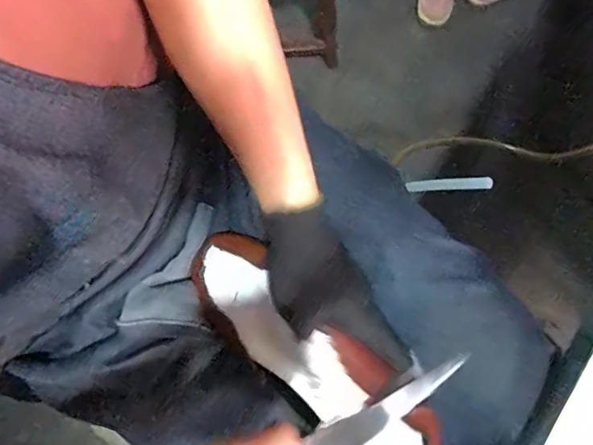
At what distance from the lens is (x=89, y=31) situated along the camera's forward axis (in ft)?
0.967

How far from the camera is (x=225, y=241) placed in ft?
1.450

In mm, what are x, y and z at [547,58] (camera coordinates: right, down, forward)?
(652, -426, 1196)

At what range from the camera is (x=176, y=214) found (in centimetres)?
42.1

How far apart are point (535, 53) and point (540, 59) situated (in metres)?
0.024

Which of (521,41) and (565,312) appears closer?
(565,312)

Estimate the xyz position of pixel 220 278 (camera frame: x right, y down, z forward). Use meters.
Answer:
(-0.065, 0.049, 0.431)

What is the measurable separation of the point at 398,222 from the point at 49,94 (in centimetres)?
27.1

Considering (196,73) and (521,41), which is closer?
(196,73)

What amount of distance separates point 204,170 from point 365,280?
167 mm

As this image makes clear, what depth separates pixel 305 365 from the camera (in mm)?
360

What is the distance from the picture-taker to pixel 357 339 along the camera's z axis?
0.365 meters

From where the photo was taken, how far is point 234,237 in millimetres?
440

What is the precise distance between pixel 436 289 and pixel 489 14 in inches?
42.06

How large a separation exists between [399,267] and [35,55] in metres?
0.284

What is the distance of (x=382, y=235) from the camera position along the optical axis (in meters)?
0.403

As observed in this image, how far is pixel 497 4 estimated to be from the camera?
1192mm

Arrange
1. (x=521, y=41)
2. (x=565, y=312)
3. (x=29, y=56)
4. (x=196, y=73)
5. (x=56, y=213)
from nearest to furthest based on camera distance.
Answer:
(x=29, y=56)
(x=56, y=213)
(x=196, y=73)
(x=565, y=312)
(x=521, y=41)

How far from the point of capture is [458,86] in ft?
4.011

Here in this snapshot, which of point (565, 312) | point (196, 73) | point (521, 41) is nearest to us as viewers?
point (196, 73)

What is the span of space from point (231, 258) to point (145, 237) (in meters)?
0.072

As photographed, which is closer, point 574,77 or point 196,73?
point 196,73

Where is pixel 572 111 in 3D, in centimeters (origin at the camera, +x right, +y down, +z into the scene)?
(70.1, -28.1, 116.5)
